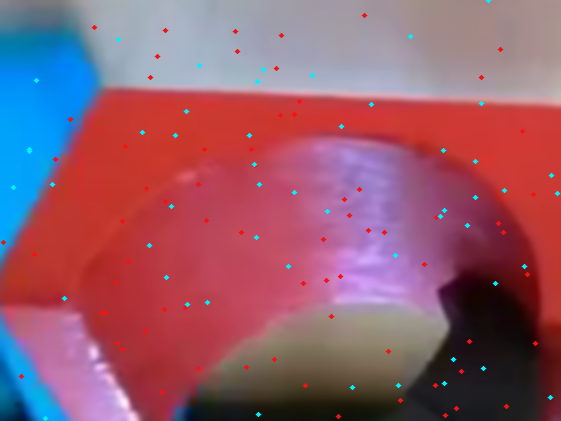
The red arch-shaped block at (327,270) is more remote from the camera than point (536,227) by 27 mm.
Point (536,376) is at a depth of 76 mm.
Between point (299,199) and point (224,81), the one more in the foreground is point (299,199).
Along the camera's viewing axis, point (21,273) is 92 mm out.
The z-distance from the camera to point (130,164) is 96 mm.
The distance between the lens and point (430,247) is 102 mm.
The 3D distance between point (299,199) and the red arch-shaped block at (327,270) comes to 13 mm.
